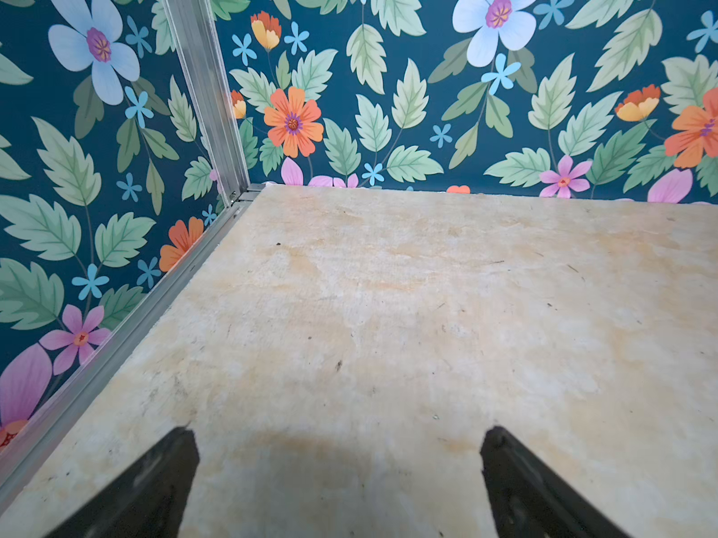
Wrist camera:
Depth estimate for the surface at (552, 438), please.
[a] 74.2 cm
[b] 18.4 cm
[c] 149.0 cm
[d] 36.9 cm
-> b
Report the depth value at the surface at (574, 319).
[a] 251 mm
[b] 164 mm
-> a
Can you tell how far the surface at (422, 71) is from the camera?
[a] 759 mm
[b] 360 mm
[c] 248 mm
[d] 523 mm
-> b
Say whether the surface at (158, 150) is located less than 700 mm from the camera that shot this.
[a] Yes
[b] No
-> a
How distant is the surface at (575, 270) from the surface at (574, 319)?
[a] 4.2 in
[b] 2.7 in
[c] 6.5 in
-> b
